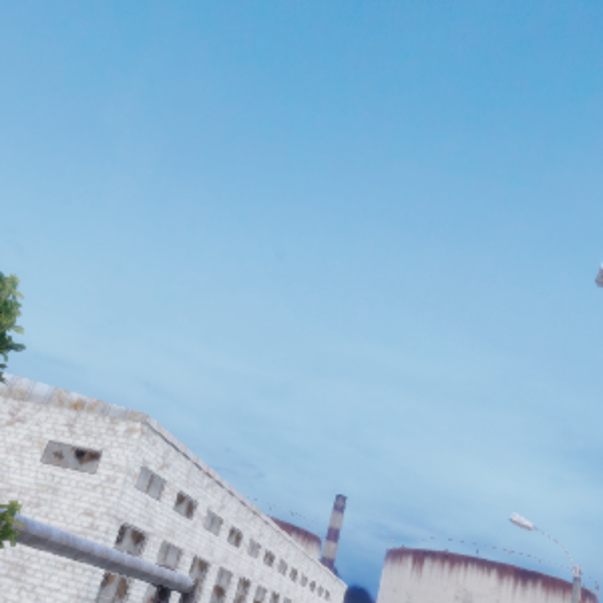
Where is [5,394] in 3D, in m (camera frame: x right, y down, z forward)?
(-14.00, 4.60, 29.92)

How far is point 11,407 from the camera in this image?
2988 centimetres

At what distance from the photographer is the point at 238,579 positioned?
137 feet

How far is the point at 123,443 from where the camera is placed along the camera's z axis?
2776 centimetres

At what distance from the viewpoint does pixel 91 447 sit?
27970 millimetres

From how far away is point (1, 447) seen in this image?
28.9 meters

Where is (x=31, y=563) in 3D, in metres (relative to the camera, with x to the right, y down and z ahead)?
(-11.19, 10.98, 25.78)

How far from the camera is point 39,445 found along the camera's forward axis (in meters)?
28.5

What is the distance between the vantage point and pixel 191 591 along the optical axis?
2379cm

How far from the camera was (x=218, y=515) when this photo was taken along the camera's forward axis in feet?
123

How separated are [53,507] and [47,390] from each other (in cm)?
549

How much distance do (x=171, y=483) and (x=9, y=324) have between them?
22186 millimetres

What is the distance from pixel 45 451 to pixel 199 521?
10400 mm

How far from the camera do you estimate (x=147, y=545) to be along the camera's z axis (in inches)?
1160

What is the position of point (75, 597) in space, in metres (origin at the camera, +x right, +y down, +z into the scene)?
(-9.00, 11.90, 24.71)
